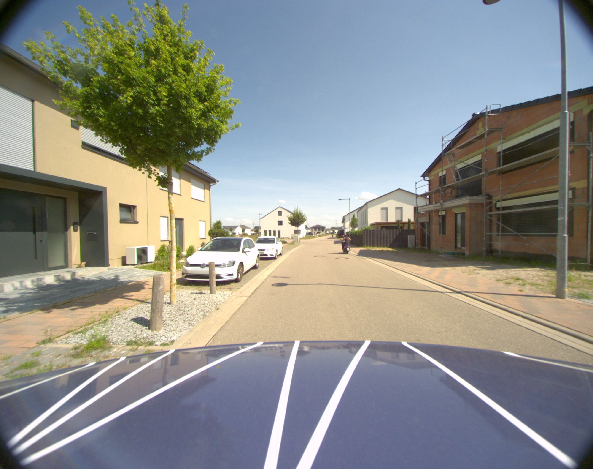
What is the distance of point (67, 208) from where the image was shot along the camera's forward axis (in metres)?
7.09

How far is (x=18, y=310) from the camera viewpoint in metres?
4.46

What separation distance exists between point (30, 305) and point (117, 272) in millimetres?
3610

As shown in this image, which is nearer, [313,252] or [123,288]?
[123,288]

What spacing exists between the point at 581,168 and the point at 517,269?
401cm

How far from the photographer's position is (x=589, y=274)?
688 centimetres

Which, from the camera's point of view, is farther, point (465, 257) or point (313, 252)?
point (313, 252)

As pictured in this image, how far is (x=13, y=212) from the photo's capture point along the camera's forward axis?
5.86m

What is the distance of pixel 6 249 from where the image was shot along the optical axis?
5.72m

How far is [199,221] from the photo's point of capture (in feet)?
50.9

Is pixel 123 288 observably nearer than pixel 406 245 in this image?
Yes

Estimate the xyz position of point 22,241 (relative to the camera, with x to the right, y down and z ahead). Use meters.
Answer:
(-7.95, 0.13, 6.00)

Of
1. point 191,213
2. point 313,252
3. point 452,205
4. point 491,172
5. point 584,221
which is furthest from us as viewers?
point 313,252

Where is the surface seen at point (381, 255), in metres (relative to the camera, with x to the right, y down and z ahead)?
(5.92, 1.30, 14.74)

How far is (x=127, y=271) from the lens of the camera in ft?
28.2

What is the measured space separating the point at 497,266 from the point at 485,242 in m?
3.01

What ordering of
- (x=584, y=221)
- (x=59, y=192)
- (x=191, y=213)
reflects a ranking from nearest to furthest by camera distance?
(x=59, y=192) → (x=584, y=221) → (x=191, y=213)

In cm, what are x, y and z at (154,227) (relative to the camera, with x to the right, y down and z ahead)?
(-757, -47, 1101)

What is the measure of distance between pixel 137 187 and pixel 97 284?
210 inches

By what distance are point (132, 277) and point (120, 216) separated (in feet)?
11.7

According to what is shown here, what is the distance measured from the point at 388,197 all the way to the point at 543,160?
73.5 feet

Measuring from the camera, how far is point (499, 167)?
34.4 ft

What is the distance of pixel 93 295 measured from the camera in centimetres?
549
